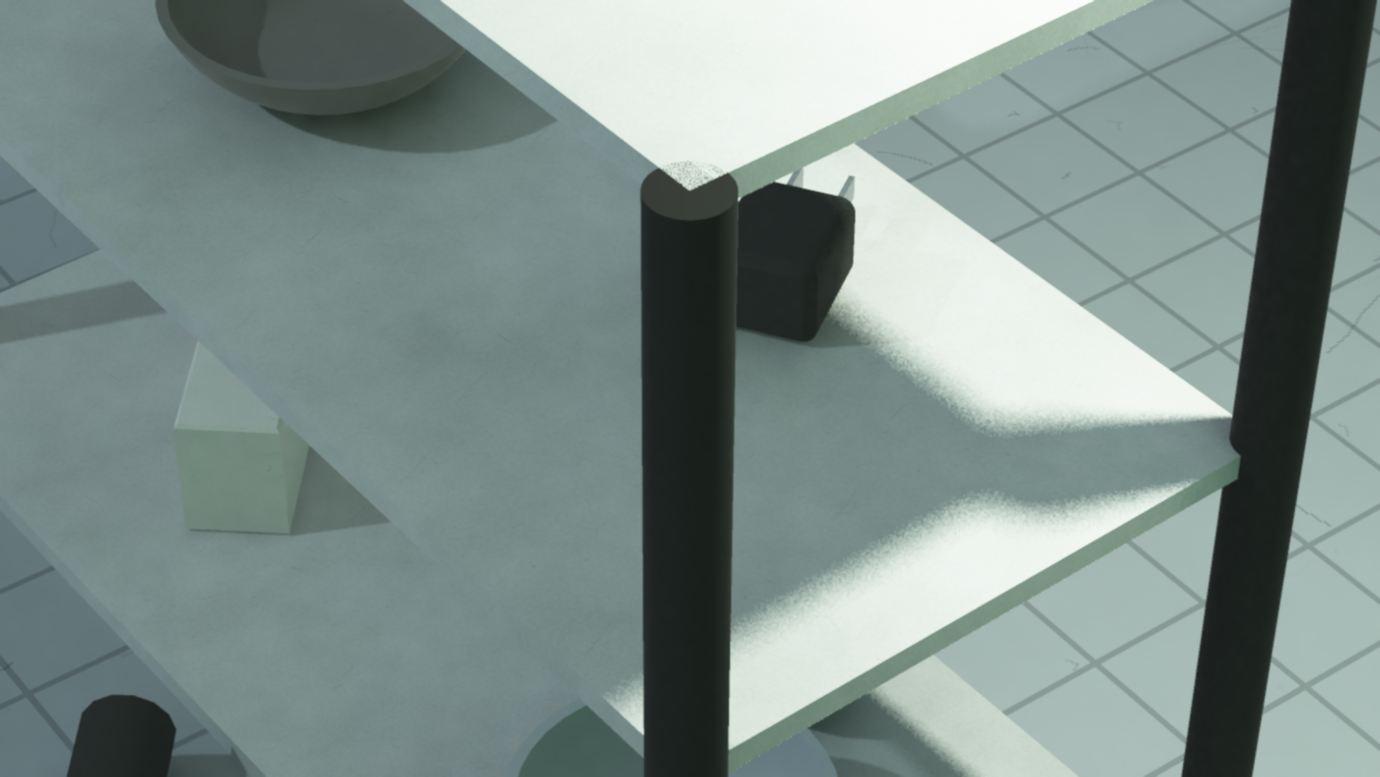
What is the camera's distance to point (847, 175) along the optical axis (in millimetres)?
827

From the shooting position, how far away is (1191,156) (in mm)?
1088

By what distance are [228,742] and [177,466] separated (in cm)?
10.8

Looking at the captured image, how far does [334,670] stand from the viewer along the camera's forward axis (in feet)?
2.953

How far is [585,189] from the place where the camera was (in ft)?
2.697

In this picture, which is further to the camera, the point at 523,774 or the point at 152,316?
the point at 152,316

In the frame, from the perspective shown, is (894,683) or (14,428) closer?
(894,683)

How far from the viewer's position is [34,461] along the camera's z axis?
0.963m

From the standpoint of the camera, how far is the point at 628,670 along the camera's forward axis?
0.697 m

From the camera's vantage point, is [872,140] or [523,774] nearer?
[523,774]

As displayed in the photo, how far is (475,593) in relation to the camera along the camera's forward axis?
721 mm

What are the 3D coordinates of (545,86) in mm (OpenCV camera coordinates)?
(-26, -54, 607)

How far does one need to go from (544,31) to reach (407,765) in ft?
1.003

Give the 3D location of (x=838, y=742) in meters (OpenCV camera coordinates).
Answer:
(0.038, 0.092, 0.881)

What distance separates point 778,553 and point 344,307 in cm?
12.9

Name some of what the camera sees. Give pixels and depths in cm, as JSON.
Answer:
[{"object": "bowl", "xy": [310, 50], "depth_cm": 85.9}]

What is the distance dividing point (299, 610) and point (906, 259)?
0.214 meters

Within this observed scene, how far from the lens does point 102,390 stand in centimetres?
98.7
